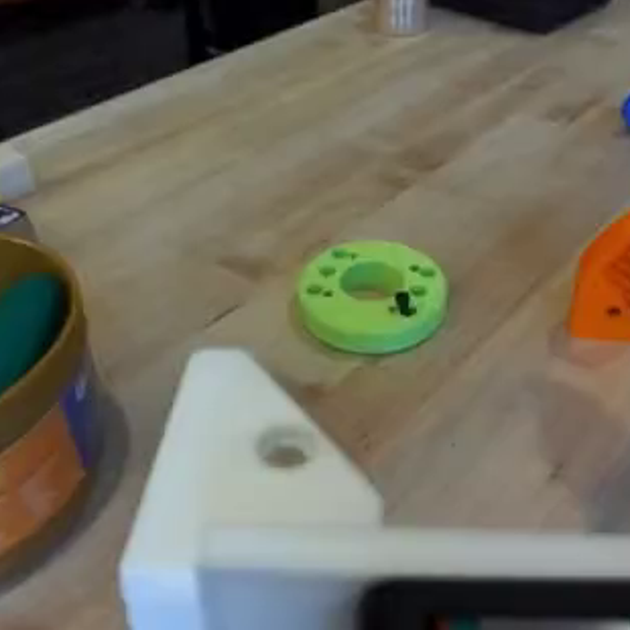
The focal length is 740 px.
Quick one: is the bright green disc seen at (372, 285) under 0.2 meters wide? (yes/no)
Yes.

